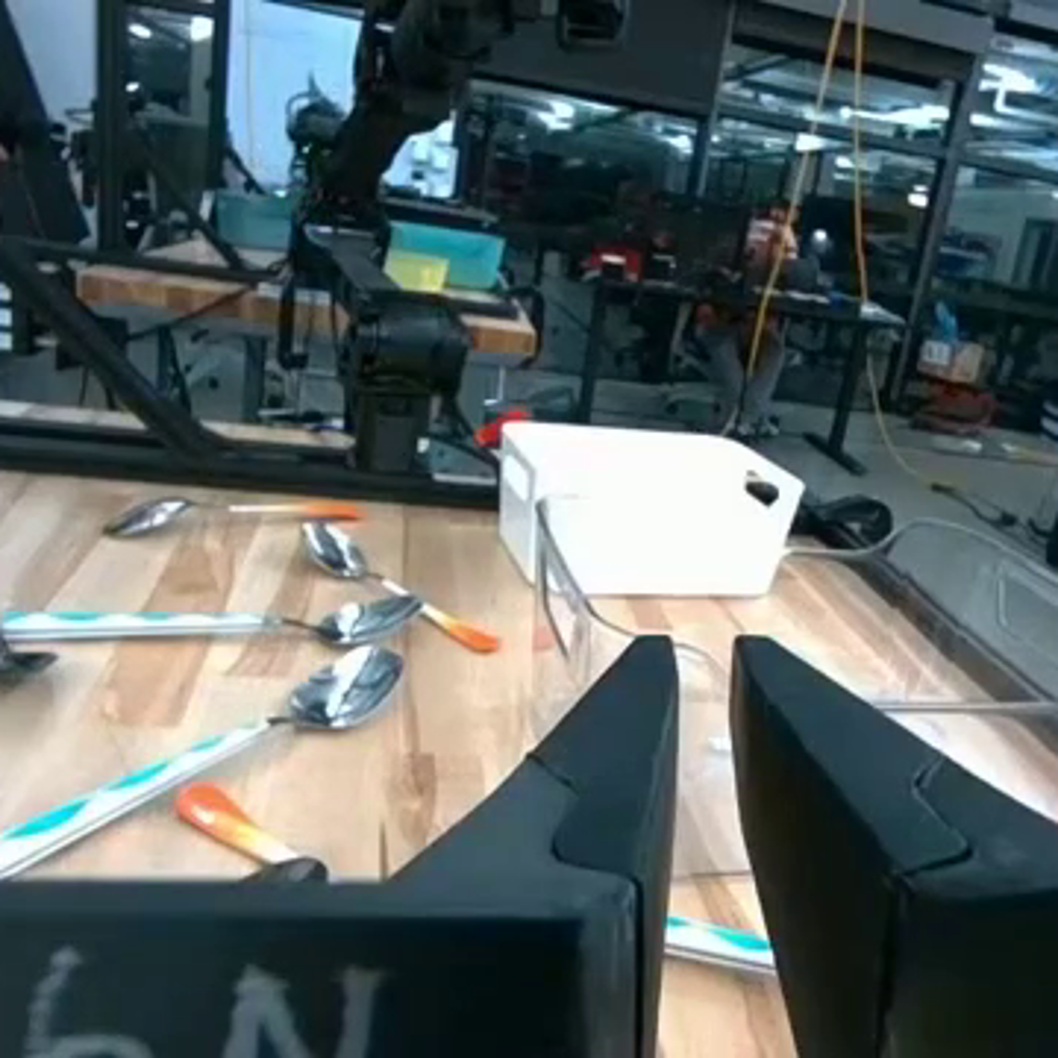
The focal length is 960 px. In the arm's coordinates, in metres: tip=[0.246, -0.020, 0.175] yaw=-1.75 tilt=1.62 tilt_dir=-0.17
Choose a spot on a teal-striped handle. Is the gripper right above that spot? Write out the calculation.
Teal-striped handle: pixel (80, 818)
Going straight down, the gripper lands: below the image
Gap right in the image ≈ -0.169 m
Gap up in the image ≈ 0.176 m
Image right, in the arm's axes = (cos(yaw), sin(yaw)) = (cos(-1.75), sin(-1.75)) = (-0.178, -0.984)
Image up, in the arm's axes = (-sin(yaw), cos(yaw)) = (0.984, -0.178)
Move = gap right * image right + gap up * image up = -0.169 * (-0.178, -0.984) + 0.176 * (0.984, -0.178) = (0.203, 0.135) m
Target = tip + move = (0.246, -0.020) + (0.203, 0.135) = (0.449, 0.115) m
Length of the move = sqrt(0.203^2 + 0.135^2) = 0.244 m
Lined up (within 0.02 m)? 0.244 >= 0.02, so no
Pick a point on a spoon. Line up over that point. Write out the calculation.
Spoon: pixel (339, 695)
Going straight down, the gripper lands: below the image
Gap right in the image ≈ -0.111 m
Gap up in the image ≈ 0.275 m
Image right, in the arm's axes = (cos(yaw), sin(yaw)) = (cos(-1.75), sin(-1.75)) = (-0.178, -0.984)
Image up, in the arm's axes = (-sin(yaw), cos(yaw)) = (0.984, -0.178)
Move = gap right * image right + gap up * image up = -0.111 * (-0.178, -0.984) + 0.275 * (0.984, -0.178) = (0.290, 0.060) m
Target = tip + move = (0.246, -0.020) + (0.290, 0.060) = (0.536, 0.040) m
Length of the move = sqrt(0.290^2 + 0.060^2) = 0.296 m
Lined up to begin with (within 0.02 m)? 0.296 >= 0.02, so no
